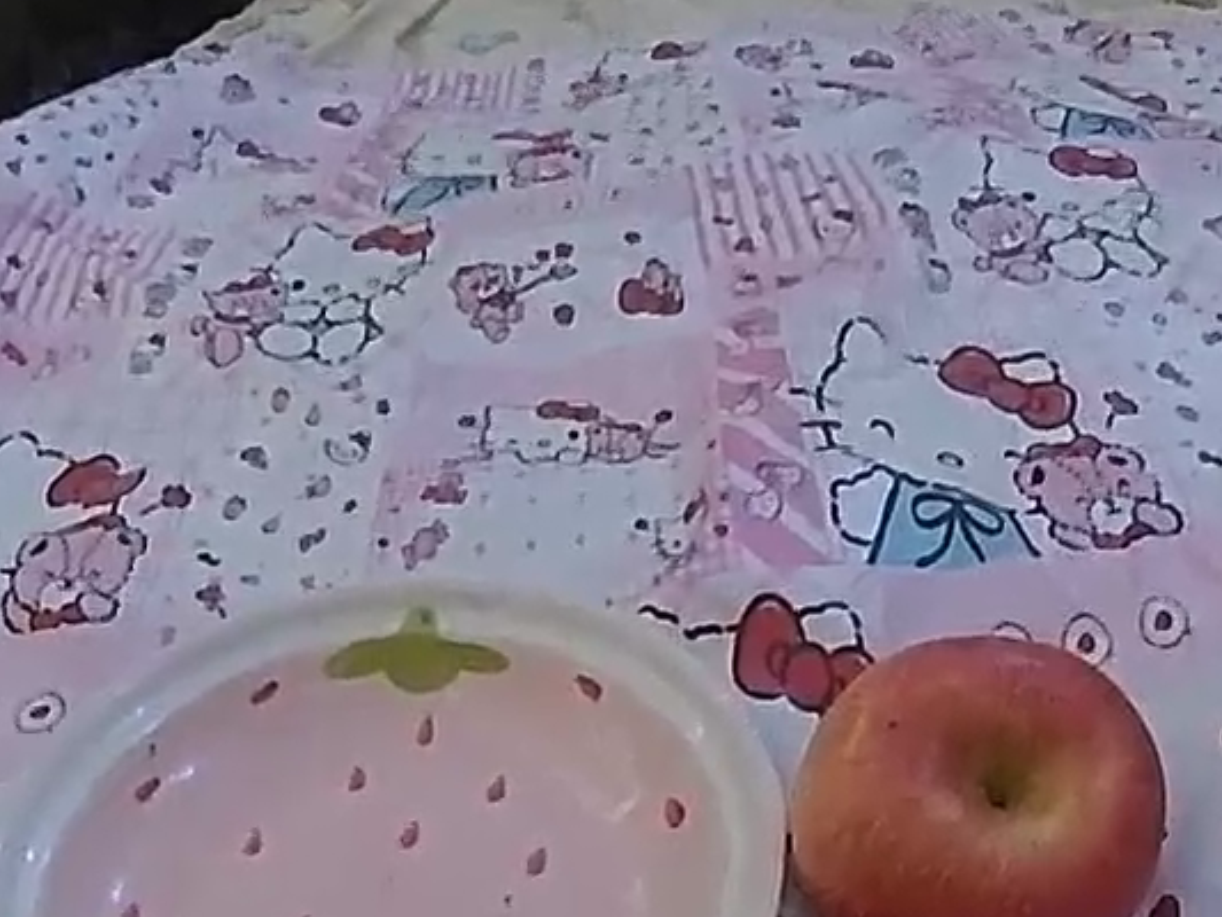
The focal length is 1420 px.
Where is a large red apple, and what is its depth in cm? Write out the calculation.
Pixel: (977, 796)
Endpoints: (813, 736), (1141, 900)
Apparent size = sqrt((1141 - 813)^2 + (900 - 736)^2) = 367 px
Real size: about 7.8 cm
Distance = focal length * real size / apparent size = 1420 * 7.8 / 367 = 30.2 cm
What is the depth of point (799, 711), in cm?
37.3
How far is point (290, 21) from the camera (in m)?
0.972
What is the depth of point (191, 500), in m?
0.466
